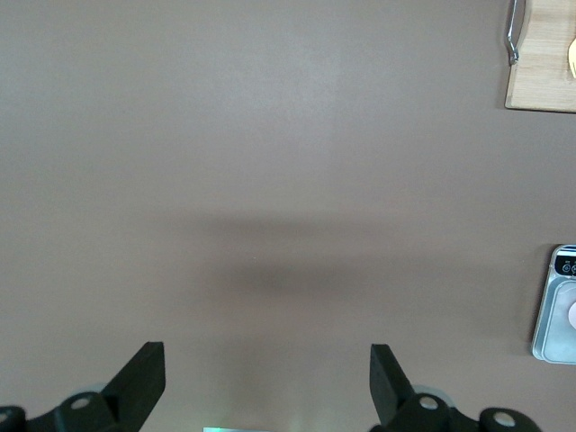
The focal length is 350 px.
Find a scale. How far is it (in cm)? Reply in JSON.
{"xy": [558, 314], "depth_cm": 55.3}
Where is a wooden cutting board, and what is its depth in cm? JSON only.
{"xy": [544, 73], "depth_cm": 50.3}
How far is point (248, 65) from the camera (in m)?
0.51
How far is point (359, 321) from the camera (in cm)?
59.5
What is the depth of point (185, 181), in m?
0.55
